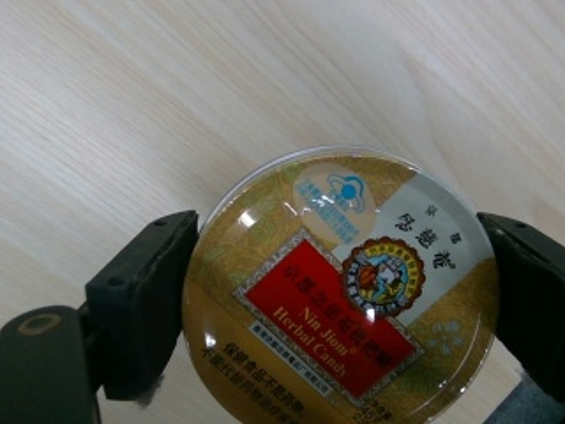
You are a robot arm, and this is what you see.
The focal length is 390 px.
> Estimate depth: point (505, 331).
Relative to the camera, point (505, 331) sits at a depth of 7.6 cm.
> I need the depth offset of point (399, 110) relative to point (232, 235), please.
The depth of point (399, 110) exceeds that of point (232, 235) by 7.9 cm.
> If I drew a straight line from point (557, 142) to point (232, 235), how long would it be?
Point (557, 142) and point (232, 235) sit about 15.7 cm from each other.
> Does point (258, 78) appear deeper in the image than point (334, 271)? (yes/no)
Yes
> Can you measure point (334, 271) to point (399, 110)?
The distance of point (334, 271) from point (399, 110) is about 10.0 cm.
